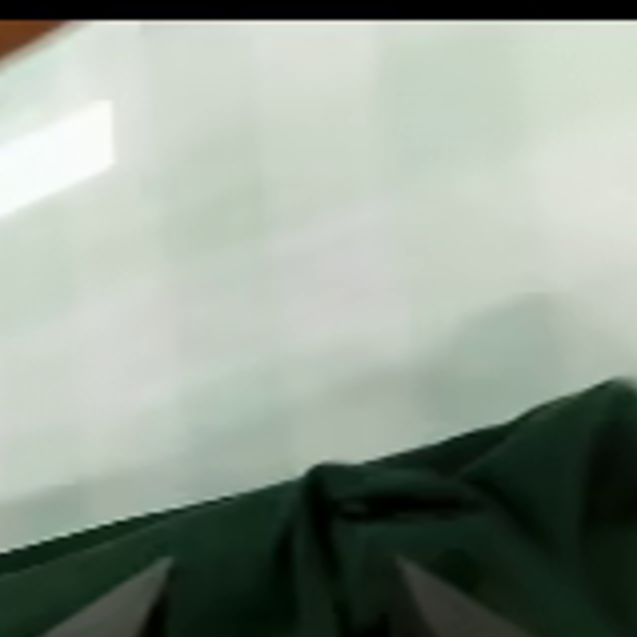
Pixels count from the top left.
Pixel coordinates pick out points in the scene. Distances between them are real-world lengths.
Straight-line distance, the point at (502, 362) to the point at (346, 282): 5.6 cm.
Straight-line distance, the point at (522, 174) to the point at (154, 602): 16.2 cm.
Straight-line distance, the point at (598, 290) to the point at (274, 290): 10.0 cm.
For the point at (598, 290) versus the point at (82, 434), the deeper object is the point at (82, 434).
